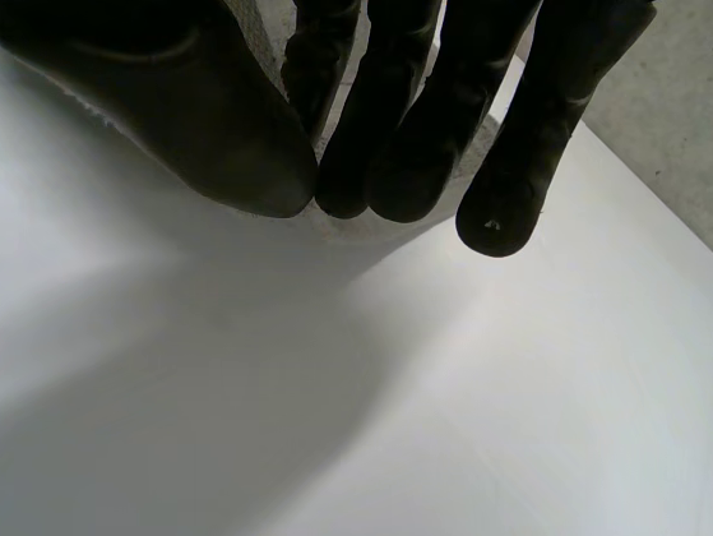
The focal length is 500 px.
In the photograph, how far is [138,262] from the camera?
152mm

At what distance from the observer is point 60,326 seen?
12.8cm

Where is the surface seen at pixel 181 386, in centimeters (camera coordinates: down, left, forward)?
(3.2, 4.8, 13.7)

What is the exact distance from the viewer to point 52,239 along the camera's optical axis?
0.141 meters

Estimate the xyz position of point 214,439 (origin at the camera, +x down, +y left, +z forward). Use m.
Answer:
(0.046, 0.038, 0.133)

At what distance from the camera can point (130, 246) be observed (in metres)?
0.154

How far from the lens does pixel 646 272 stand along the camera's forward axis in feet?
1.314

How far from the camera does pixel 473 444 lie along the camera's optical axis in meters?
0.184

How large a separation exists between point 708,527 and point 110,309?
274 mm

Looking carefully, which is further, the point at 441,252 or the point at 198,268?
the point at 441,252

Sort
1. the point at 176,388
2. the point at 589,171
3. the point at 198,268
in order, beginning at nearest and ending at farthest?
1. the point at 176,388
2. the point at 198,268
3. the point at 589,171

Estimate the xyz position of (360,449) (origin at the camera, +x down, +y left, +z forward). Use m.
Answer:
(0.056, -0.001, 0.157)

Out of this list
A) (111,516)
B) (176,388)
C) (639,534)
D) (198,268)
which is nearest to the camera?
(111,516)

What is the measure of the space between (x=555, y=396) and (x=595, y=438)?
2.5 cm

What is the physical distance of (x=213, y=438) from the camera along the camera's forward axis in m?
0.133

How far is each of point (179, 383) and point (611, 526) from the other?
0.175 metres

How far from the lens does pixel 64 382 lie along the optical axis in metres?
0.121

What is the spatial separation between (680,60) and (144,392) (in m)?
0.647

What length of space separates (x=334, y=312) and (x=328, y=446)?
0.051 metres

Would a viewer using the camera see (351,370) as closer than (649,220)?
Yes

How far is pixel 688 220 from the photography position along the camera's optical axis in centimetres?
59.8

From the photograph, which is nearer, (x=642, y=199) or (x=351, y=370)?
(x=351, y=370)

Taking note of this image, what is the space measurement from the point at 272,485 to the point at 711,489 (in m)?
0.244
